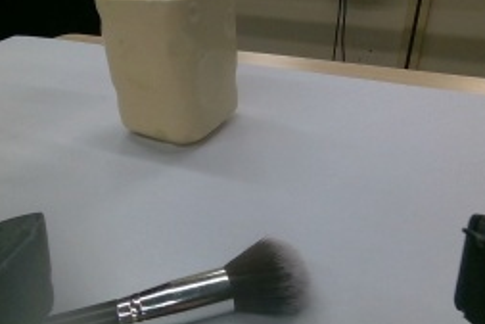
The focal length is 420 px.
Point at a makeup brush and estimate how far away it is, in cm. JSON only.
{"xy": [257, 282], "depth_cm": 18.8}
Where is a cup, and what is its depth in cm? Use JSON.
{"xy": [165, 12], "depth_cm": 26.3}
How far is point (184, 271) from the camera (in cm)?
21.9
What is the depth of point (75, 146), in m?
0.341
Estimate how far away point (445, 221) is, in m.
0.235
